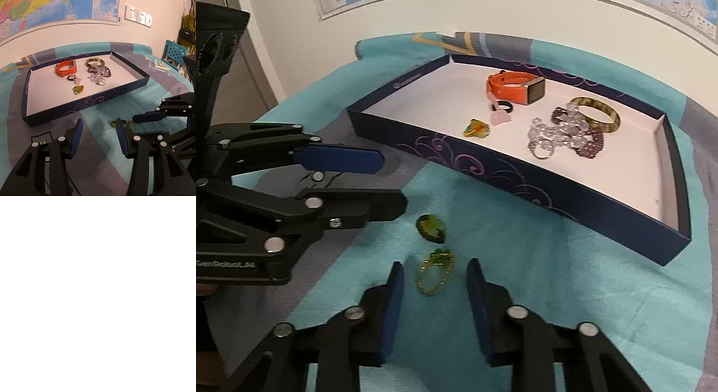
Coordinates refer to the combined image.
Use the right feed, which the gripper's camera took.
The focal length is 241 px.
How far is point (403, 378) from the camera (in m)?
0.10
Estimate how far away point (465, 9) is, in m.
0.31
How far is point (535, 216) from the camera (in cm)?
14.3
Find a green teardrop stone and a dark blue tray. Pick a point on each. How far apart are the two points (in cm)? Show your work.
Green teardrop stone: at (431, 229), depth ~ 14.2 cm
Dark blue tray: at (511, 172), depth ~ 14.2 cm
Offset in the image plane ~ 6.0 cm
Depth offset = 14.2 - 14.2 = 0.0 cm
Distance = sqrt(offset in the image plane**2 + depth offset**2) = sqrt(6.0**2 + 0.0**2) = 6.0 cm
